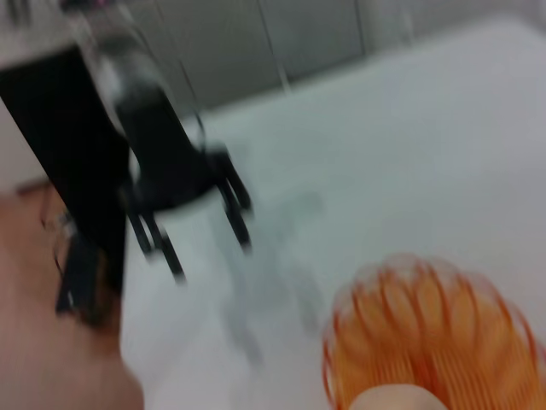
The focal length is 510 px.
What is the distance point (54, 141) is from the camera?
1.38 meters

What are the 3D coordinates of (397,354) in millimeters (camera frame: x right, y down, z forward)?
(90, 112, 394)

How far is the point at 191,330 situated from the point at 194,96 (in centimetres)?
146.4

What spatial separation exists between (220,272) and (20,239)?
6.341 feet

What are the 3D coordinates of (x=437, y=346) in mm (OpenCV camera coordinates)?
(119, 105, 392)

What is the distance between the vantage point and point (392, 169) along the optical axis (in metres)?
0.61

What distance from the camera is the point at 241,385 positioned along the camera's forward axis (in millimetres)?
431

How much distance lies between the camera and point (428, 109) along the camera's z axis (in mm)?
696

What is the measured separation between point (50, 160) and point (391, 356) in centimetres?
124.0

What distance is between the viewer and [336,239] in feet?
1.78

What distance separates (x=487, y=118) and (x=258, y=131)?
306mm

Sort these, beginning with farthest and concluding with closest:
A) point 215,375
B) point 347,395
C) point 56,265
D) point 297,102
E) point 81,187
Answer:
point 56,265 → point 81,187 → point 297,102 → point 215,375 → point 347,395

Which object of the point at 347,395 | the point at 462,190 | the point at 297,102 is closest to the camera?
the point at 347,395

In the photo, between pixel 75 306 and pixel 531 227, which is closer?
pixel 531 227

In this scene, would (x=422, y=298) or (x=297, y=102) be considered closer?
(x=422, y=298)

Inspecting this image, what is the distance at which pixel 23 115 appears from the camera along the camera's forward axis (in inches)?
50.62

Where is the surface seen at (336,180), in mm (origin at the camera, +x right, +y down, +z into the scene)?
(70, -31, 621)

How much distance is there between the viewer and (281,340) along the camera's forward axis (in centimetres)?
45.8

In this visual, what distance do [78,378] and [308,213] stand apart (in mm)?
1246

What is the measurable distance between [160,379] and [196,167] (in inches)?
7.72

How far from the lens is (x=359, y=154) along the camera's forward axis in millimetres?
652

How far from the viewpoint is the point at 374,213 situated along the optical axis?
562 millimetres

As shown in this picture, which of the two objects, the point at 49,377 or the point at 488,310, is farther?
the point at 49,377
